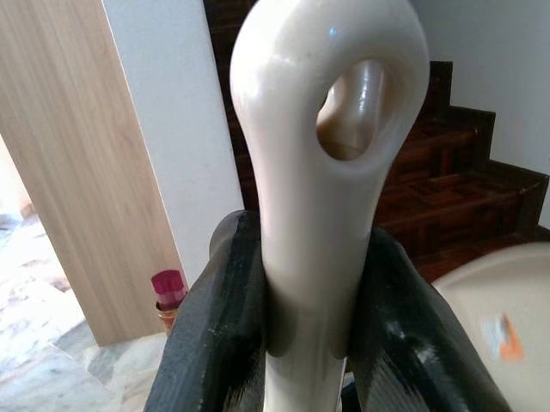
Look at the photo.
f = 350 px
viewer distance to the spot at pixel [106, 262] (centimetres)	109
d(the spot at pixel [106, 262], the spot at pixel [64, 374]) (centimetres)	39
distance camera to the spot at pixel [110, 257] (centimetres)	109
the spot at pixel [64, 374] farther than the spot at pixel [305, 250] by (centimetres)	104
